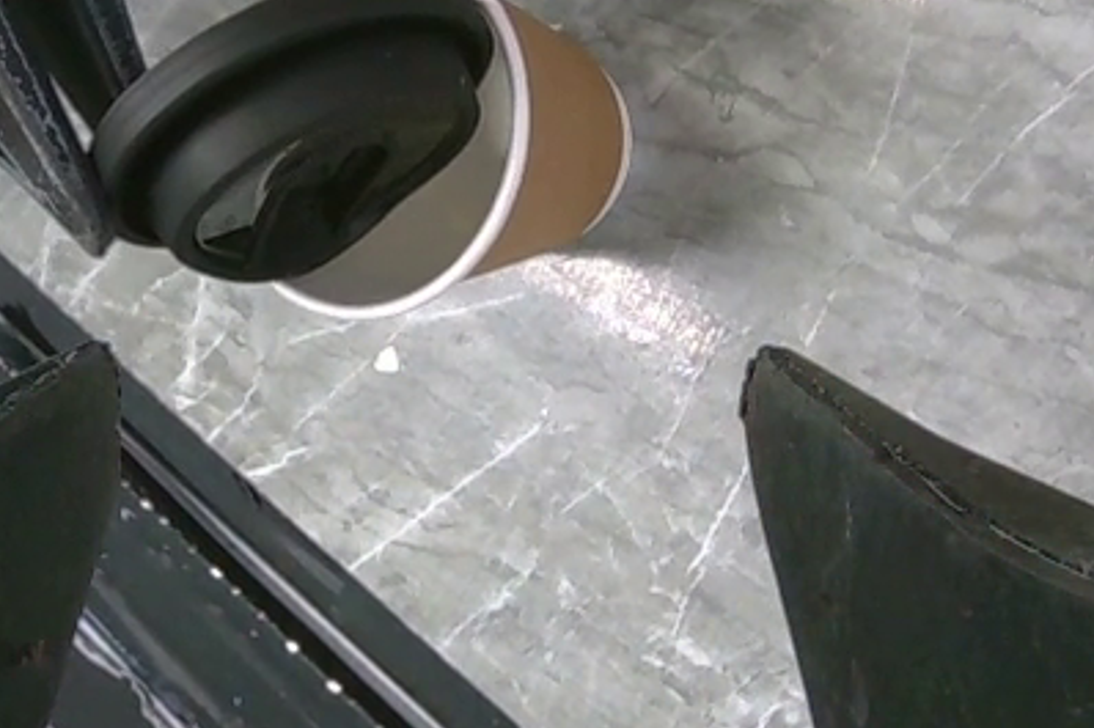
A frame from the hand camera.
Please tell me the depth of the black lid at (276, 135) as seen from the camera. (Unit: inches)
7.6 inches

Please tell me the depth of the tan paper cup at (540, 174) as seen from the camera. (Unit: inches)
9.4 inches

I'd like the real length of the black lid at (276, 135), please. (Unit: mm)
81 millimeters

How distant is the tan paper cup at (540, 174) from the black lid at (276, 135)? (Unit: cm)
6.8 centimeters

